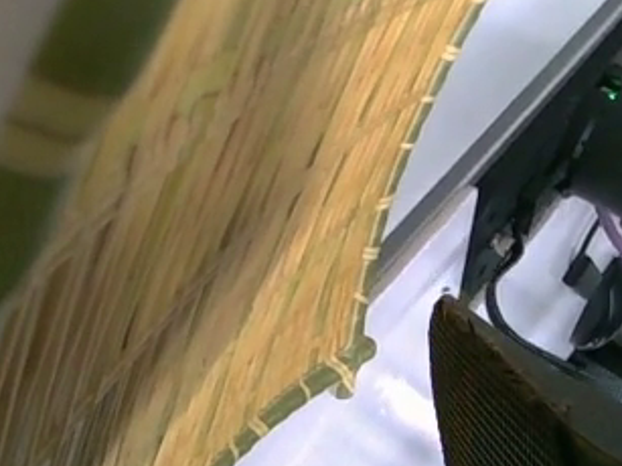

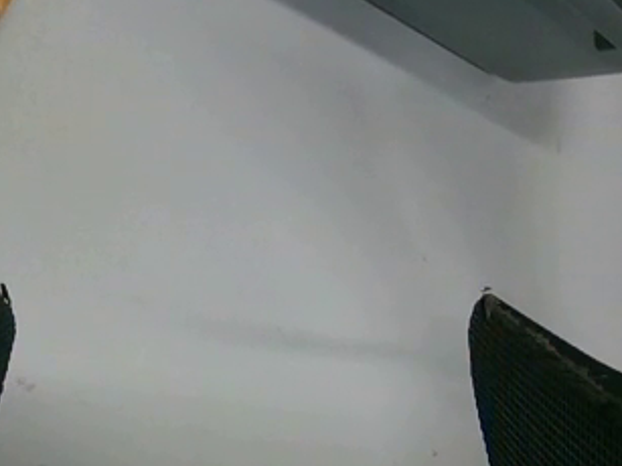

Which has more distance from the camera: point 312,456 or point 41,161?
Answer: point 312,456
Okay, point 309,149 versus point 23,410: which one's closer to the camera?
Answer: point 23,410
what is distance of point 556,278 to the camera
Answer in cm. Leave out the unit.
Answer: 70.4
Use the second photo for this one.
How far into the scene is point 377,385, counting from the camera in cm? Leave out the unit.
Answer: 52.9
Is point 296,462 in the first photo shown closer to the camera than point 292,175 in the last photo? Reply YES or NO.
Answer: YES
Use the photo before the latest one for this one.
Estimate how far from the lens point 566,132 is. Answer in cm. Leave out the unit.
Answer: 37.8
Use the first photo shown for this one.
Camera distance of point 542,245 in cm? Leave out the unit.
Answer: 50.8
